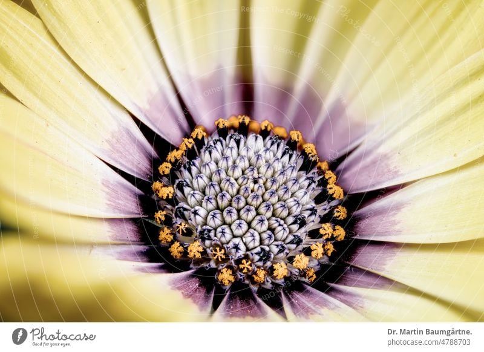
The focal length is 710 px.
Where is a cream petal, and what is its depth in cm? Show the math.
Position in the image: (397, 306)
Opposite edges: (329, 294), (474, 318)
Size in the image = √((474 − 329)² + (318 − 294)²) = 147 px
Real size ≈ 1.1 cm
Depth = focal length × real size ÷ size in the image = 710 × 1.1 ÷ 147 = 5.3 cm
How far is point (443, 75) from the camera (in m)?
0.06
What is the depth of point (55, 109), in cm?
5.3
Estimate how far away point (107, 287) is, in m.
0.05
